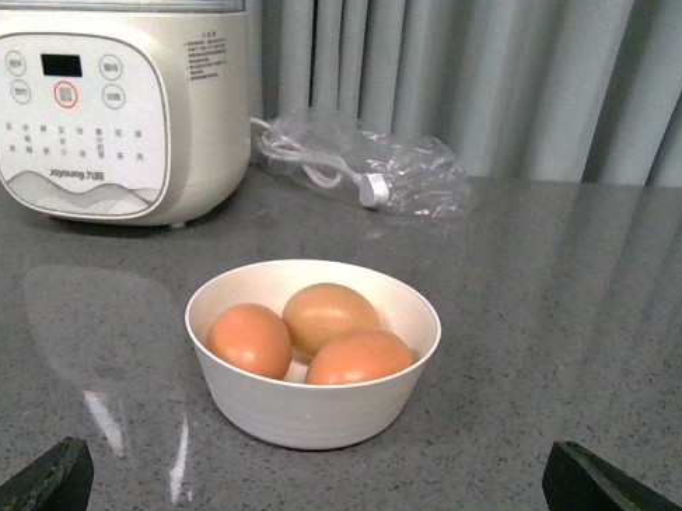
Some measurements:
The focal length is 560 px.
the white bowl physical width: 105 mm
